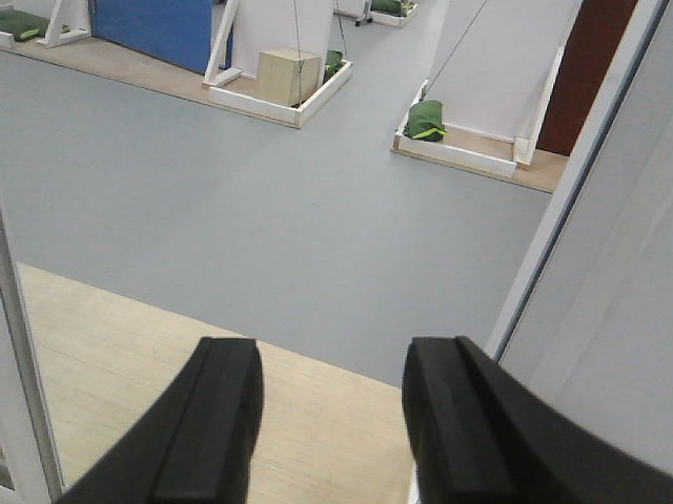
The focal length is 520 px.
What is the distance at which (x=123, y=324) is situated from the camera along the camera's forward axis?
4.609 ft

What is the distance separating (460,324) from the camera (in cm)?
173.2

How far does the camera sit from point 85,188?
2.142 m

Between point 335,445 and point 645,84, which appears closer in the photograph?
point 645,84

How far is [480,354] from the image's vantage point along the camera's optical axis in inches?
4.43

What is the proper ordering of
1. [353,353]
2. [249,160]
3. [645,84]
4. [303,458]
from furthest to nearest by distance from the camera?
[249,160]
[353,353]
[303,458]
[645,84]

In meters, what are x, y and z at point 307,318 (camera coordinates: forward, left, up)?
(1.633, 0.092, -0.278)

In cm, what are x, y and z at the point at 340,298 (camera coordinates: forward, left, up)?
(175.2, -1.1, -23.1)

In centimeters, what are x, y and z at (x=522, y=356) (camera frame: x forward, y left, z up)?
(54.5, -19.3, -13.2)

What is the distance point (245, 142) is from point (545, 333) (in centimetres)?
240.5

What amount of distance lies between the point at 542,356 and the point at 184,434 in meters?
0.500

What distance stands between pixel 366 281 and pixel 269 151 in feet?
3.680

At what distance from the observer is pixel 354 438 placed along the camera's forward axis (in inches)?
47.37

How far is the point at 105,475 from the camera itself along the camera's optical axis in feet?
0.249

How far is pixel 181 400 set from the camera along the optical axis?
95mm

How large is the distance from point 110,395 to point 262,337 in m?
0.431

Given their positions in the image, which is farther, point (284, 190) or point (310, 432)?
point (284, 190)

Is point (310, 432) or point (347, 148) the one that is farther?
point (347, 148)

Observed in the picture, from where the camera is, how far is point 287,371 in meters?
1.365

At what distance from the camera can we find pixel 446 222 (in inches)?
92.13

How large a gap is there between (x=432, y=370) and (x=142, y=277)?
5.609ft

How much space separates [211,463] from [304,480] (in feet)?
3.717

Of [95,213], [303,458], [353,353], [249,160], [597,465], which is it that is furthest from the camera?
[249,160]
